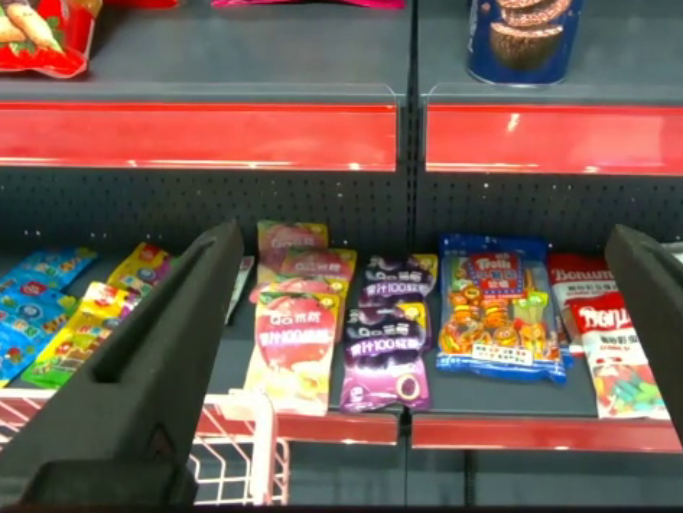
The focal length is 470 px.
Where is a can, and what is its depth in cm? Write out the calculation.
Pixel: (523, 22)
Edges: (470, 39), (572, 39)
Apparent span = 572 - 470 = 102 px
Real span ~ 6.0 cm
Distance from the camera = focal length * real span / apparent span = 470 * 6.0 / 102 = 27.6 cm
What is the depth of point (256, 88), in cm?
28.4
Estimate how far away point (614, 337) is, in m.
0.603
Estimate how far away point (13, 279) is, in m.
0.713
